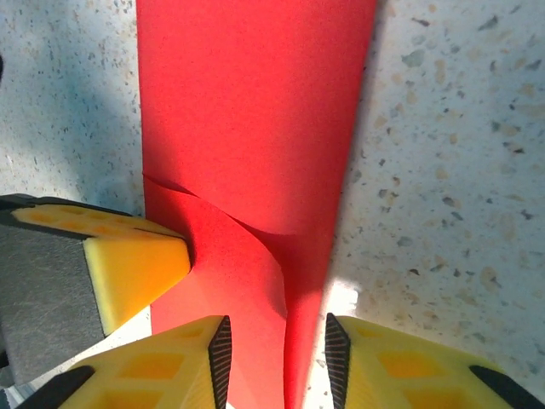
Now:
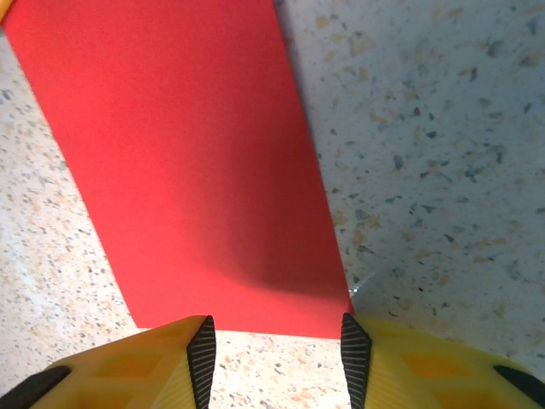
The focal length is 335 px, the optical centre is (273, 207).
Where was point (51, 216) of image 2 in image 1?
hidden
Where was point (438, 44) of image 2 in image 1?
out of view
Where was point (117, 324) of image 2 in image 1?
out of view
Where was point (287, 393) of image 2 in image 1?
out of view
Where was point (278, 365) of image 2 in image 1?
out of view
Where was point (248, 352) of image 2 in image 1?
out of view
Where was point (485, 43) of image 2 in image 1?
out of view
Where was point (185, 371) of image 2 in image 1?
on the gripper
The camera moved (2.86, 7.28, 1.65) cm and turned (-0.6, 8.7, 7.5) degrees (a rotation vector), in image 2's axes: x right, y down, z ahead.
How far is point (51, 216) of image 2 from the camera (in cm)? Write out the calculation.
Match in image 1: hidden, so can't triangulate
Depth ≈ 15.0 cm
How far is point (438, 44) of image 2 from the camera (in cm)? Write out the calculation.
Match in image 1: out of view, so can't triangulate
Depth ≈ 6.5 cm
